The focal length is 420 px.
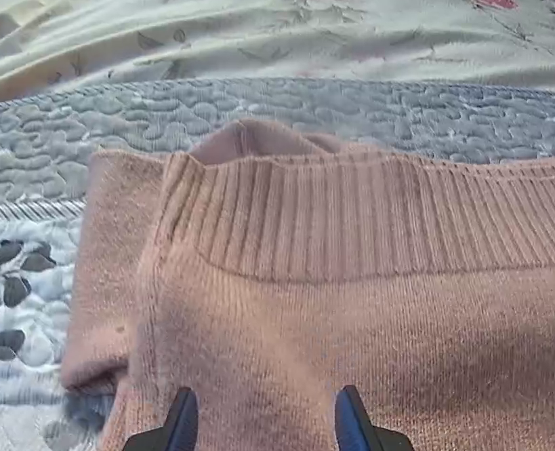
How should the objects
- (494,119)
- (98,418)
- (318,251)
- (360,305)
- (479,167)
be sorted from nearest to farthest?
(98,418) → (360,305) → (318,251) → (479,167) → (494,119)

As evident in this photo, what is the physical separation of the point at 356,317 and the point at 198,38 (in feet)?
1.24

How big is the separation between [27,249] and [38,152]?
10.7 centimetres

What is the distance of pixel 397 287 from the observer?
0.20 meters

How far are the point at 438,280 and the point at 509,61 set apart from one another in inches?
15.73

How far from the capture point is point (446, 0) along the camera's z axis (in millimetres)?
564

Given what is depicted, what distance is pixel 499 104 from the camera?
372mm

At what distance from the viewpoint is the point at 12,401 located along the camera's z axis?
0.16 meters

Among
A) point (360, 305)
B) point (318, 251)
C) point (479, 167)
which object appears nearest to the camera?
point (360, 305)

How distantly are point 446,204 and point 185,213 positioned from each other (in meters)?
0.15

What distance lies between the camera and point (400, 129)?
34.2 centimetres

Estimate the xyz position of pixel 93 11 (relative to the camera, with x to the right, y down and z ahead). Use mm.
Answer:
(-259, -323, 508)

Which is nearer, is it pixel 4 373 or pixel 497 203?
pixel 4 373

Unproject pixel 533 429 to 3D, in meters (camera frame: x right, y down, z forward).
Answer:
(0.121, 0.089, 0.150)

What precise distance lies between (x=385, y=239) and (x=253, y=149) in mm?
107

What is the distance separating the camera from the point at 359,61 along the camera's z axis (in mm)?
424

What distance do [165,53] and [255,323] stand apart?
340 millimetres

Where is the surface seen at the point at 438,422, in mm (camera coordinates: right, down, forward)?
(72, 84, 158)

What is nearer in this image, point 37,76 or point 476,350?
point 476,350

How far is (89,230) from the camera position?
0.710ft

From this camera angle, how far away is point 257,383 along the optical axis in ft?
0.51

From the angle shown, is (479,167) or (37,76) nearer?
(479,167)

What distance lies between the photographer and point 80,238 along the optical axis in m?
0.21
